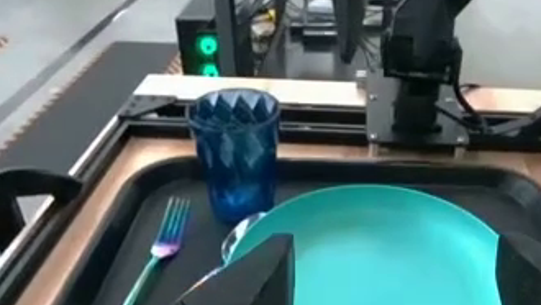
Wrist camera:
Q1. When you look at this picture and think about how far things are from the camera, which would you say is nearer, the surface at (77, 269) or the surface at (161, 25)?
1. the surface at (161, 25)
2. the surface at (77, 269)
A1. 2. the surface at (77, 269)

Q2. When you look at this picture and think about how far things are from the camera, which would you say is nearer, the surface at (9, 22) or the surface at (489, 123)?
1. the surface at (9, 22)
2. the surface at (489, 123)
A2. 2. the surface at (489, 123)

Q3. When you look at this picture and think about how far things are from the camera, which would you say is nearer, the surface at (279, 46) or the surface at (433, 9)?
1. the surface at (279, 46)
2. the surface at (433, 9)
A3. 2. the surface at (433, 9)

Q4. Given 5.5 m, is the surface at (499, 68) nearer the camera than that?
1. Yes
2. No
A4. 1. Yes

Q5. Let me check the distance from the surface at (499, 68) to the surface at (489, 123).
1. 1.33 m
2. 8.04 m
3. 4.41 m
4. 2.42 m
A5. 4. 2.42 m

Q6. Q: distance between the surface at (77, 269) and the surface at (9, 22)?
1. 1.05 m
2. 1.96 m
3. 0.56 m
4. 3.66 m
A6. 4. 3.66 m

